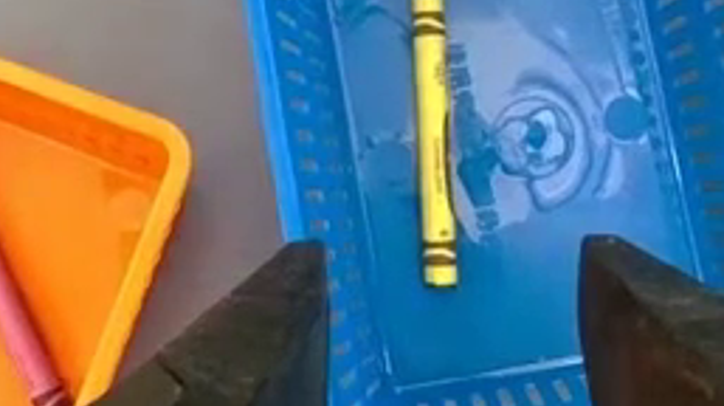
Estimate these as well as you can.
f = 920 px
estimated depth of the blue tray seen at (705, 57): 8.8 inches
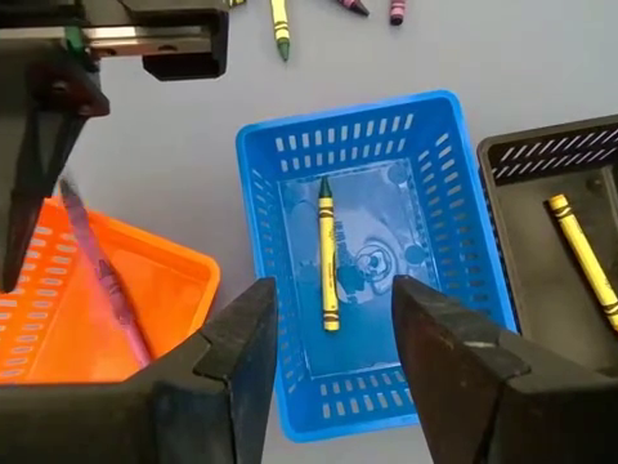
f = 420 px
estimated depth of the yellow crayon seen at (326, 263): 9.7 inches
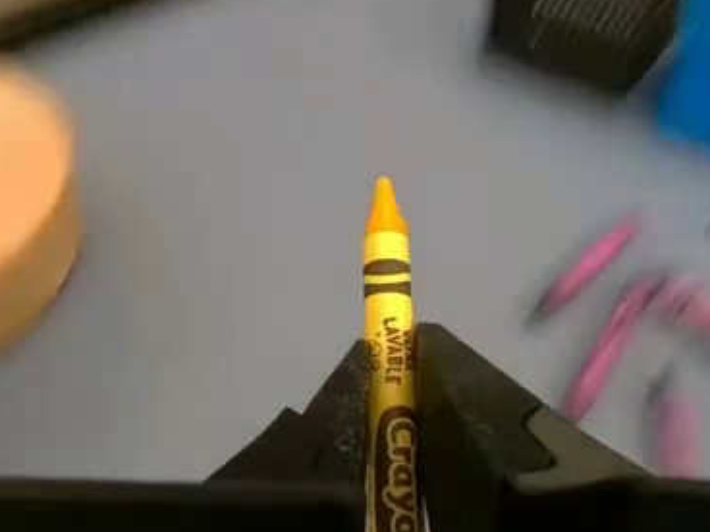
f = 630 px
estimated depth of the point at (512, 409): 2.9 inches
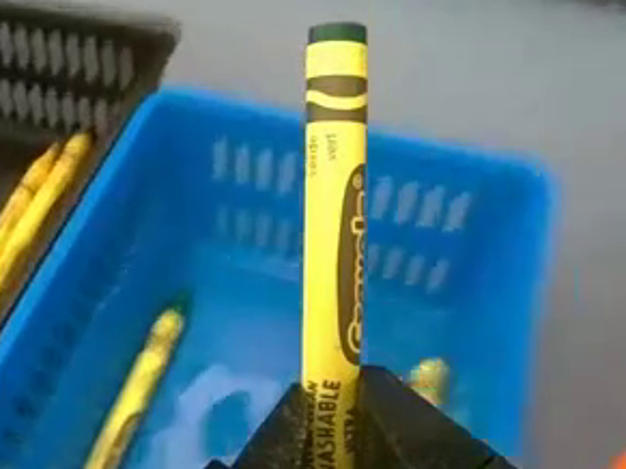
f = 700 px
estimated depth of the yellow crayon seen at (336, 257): 3.9 inches
